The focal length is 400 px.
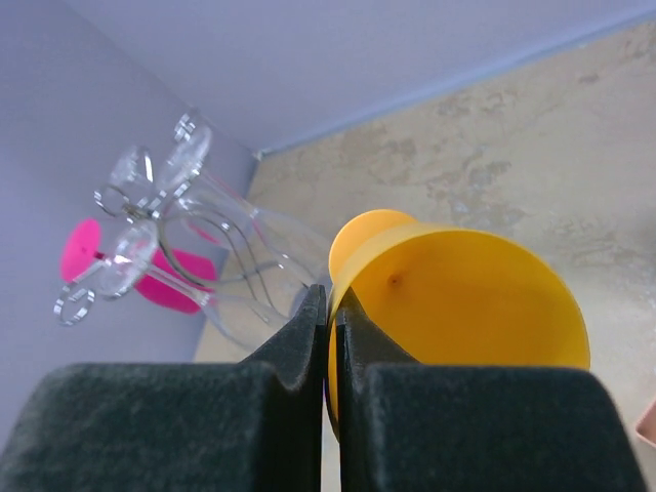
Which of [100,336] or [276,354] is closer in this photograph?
[276,354]

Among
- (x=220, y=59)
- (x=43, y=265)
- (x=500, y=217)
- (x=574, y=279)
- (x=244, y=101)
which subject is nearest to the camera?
(x=574, y=279)

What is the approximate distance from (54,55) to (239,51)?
12.68 inches

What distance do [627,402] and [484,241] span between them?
0.33 metres

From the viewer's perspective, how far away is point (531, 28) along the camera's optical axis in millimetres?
594

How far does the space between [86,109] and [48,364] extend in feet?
1.50

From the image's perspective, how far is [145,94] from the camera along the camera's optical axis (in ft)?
2.71

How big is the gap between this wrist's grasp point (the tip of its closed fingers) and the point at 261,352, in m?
0.07

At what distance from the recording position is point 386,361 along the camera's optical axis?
80 millimetres

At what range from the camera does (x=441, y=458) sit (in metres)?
0.03

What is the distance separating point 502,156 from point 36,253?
74.8cm

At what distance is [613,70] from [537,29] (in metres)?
0.14

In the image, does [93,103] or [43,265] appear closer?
[43,265]

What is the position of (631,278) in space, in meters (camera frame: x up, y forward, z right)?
(-0.027, 0.404, 0.302)

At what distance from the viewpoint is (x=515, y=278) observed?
0.15 meters

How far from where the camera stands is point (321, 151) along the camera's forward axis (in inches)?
33.37

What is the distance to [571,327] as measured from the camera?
138 mm

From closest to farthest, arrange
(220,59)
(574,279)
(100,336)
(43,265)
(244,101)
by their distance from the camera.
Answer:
(574,279) → (43,265) → (100,336) → (220,59) → (244,101)

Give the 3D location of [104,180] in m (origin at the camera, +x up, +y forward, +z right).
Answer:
(0.132, 0.749, -0.433)

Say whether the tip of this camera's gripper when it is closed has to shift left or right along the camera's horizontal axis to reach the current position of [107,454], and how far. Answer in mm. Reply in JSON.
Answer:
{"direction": "left", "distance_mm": 16}

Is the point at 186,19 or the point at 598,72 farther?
the point at 186,19

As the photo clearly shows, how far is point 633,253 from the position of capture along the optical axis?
41.2 cm

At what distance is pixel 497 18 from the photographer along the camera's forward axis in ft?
1.94

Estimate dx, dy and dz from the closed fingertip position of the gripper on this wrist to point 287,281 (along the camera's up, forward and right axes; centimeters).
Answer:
(-3.8, 58.0, -8.4)

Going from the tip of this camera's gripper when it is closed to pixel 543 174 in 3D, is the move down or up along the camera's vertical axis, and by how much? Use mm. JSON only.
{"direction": "up", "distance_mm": 114}

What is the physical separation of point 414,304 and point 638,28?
23.27 inches

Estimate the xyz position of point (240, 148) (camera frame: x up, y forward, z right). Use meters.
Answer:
(0.260, 1.011, -0.237)
